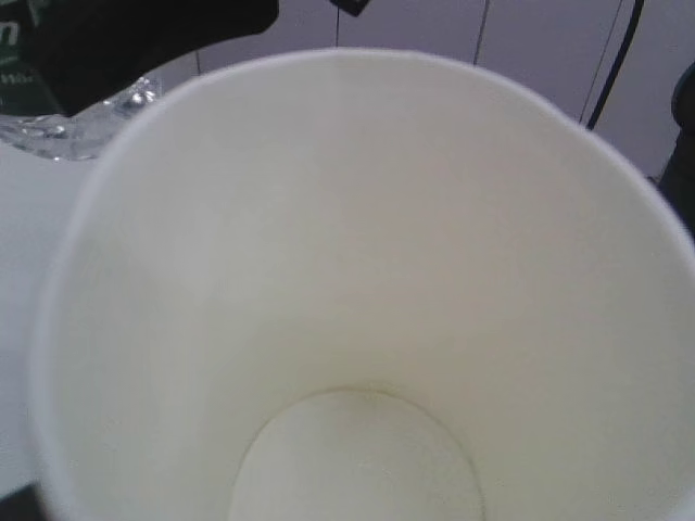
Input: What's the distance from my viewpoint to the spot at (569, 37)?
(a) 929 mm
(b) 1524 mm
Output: b
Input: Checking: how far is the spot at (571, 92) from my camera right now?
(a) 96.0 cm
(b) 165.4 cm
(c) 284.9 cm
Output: b
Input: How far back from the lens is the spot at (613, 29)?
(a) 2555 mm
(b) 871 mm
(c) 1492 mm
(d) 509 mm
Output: c
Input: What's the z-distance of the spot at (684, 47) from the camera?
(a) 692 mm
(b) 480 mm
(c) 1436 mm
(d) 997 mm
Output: c
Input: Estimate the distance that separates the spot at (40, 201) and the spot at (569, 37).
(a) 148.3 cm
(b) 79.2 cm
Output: a
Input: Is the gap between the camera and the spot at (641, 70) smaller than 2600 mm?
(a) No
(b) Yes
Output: b
